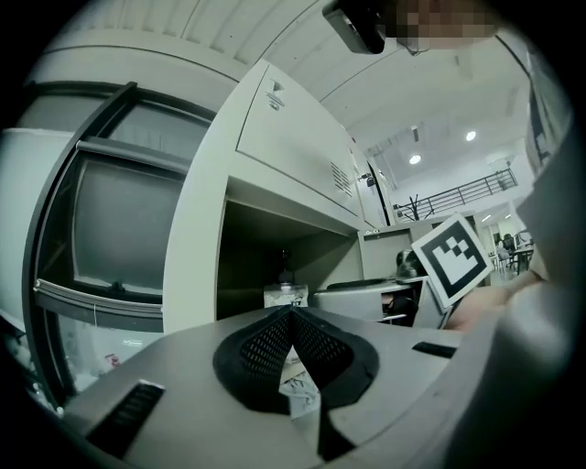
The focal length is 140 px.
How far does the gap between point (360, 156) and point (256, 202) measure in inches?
21.80

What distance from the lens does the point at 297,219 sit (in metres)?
0.176

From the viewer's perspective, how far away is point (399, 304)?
0.104m

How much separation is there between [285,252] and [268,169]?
33.7 cm

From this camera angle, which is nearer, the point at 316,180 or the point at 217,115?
the point at 217,115

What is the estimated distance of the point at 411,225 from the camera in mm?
205

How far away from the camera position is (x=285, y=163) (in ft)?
0.495

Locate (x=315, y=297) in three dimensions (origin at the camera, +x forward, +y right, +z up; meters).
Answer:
(0.147, 0.025, -0.071)

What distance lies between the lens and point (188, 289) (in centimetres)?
6.4

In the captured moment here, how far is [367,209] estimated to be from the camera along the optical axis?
331mm

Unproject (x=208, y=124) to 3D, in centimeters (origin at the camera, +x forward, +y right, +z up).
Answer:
(88.8, -73.2, 95.2)

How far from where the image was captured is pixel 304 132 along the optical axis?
0.207 meters

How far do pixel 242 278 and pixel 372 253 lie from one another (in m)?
0.425

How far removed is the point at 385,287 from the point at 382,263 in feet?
0.467

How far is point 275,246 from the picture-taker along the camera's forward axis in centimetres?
47.8

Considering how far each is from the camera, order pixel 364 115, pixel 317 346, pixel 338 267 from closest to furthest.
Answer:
1. pixel 317 346
2. pixel 338 267
3. pixel 364 115

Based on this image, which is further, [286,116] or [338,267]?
[338,267]
